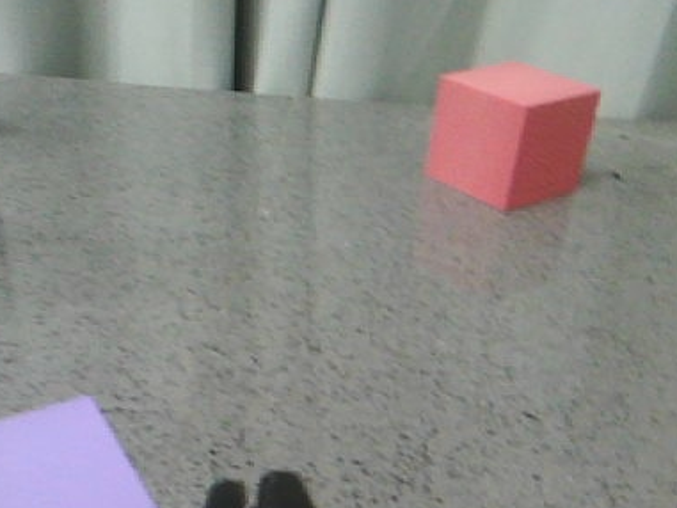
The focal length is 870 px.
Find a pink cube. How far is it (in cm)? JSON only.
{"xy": [510, 139], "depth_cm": 45.6}
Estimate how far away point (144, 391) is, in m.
0.325
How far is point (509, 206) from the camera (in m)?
0.471
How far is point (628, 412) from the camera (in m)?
0.323
